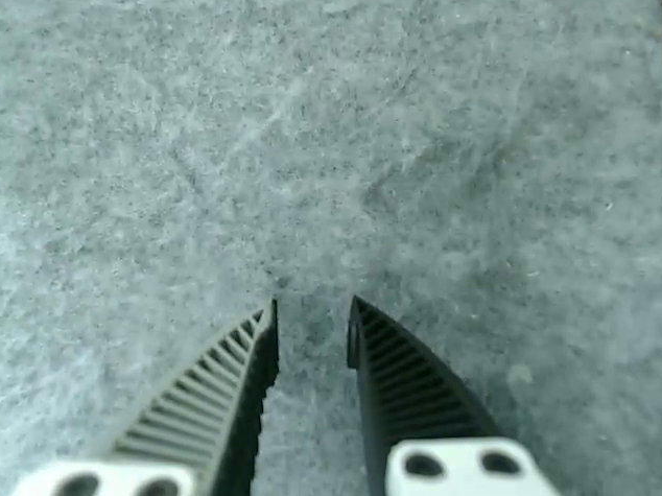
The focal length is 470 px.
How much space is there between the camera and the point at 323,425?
0.139 m

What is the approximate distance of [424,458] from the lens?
0.258ft

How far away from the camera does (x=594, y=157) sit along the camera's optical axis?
15.2 cm

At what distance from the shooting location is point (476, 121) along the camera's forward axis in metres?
0.158

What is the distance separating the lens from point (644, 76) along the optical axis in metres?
0.158

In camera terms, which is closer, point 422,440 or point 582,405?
point 422,440

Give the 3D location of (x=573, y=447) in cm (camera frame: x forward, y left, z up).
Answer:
(13.4, -6.9, -5.6)

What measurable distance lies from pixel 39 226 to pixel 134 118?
4.9 centimetres

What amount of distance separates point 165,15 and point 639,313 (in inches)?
7.43

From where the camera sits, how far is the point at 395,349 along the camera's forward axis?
11.3 cm

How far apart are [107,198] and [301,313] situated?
7.9 centimetres

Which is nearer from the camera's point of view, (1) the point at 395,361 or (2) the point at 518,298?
(1) the point at 395,361

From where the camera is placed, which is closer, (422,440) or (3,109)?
(422,440)

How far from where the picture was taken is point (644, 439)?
0.435 feet

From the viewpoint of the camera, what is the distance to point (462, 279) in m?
0.145

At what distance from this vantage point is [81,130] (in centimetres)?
16.9

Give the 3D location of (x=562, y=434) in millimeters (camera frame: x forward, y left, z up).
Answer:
(134, -66, -53)

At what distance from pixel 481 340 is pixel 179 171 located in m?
0.113

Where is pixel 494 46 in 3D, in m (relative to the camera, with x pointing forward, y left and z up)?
(0.164, -0.056, 0.069)

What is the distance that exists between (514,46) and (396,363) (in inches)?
4.75
